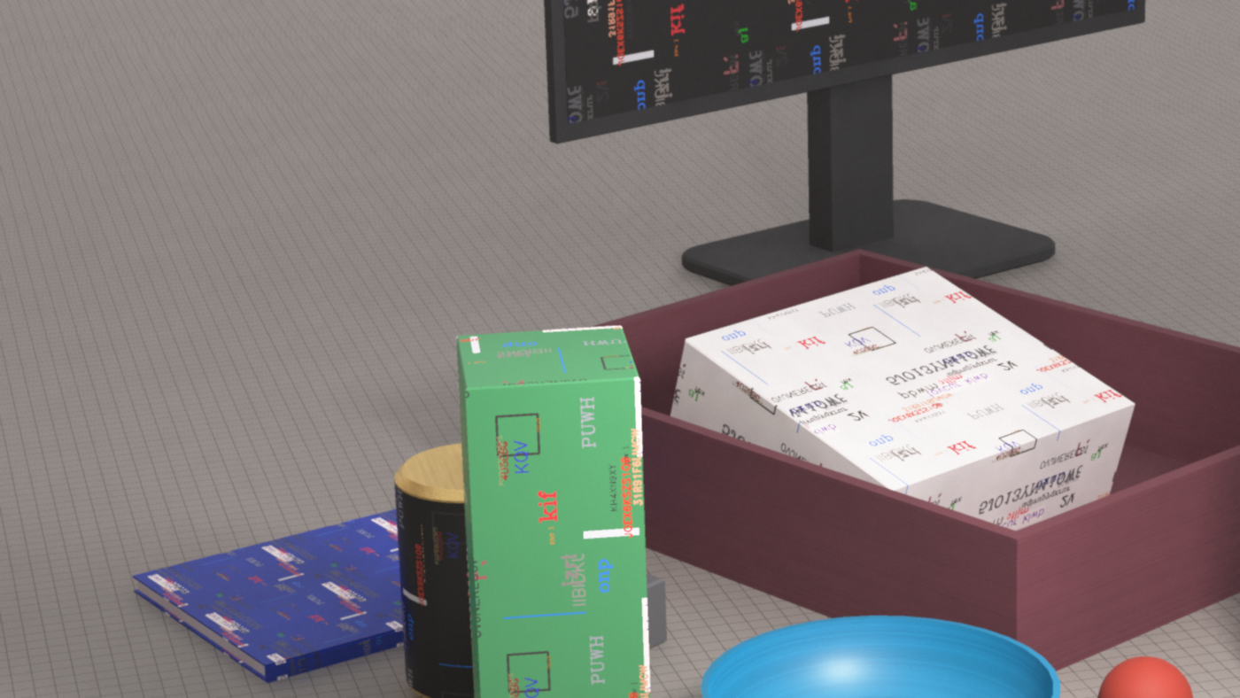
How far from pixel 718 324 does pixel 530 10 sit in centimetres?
123.0

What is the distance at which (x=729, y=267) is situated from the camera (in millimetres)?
2164

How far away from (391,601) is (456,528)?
0.497 feet

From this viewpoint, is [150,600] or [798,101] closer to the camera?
[150,600]

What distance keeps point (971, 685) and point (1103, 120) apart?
1185mm

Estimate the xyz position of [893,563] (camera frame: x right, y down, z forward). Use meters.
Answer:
(0.133, 0.104, 1.551)

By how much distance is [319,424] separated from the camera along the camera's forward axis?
190.8cm

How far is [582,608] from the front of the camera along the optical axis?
134.9 centimetres

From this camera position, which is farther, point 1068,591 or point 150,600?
point 150,600

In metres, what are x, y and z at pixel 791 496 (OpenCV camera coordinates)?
(0.086, 0.074, 1.597)

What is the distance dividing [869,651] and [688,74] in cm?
67.7

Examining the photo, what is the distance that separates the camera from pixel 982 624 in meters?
1.513

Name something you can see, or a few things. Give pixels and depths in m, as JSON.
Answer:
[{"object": "monitor", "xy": [847, 105], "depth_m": 2.167}]

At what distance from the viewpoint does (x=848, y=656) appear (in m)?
1.473

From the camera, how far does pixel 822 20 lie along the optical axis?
2124 millimetres

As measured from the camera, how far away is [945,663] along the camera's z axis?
1.464 meters

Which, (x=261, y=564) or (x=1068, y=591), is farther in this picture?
(x=261, y=564)

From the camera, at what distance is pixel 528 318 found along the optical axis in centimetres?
210.0
